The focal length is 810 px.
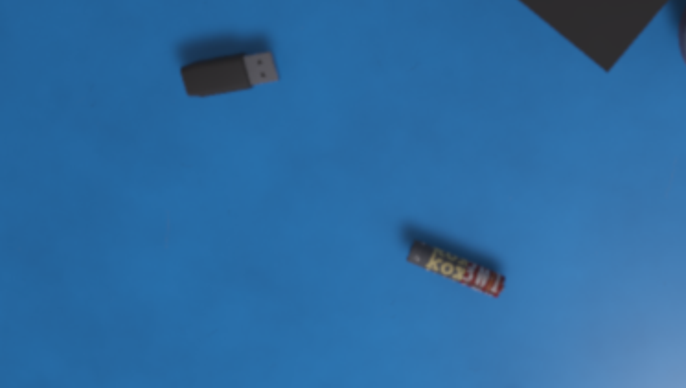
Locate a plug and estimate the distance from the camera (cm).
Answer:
[228,74], 34.7 cm

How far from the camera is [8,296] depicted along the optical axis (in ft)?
1.357

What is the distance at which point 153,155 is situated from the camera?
37.6 cm

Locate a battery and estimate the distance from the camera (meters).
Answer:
(457, 269), 0.352 meters

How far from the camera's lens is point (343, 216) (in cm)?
36.7

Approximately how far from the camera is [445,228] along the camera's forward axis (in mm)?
358

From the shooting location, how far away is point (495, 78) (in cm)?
33.3

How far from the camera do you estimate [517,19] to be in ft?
1.063
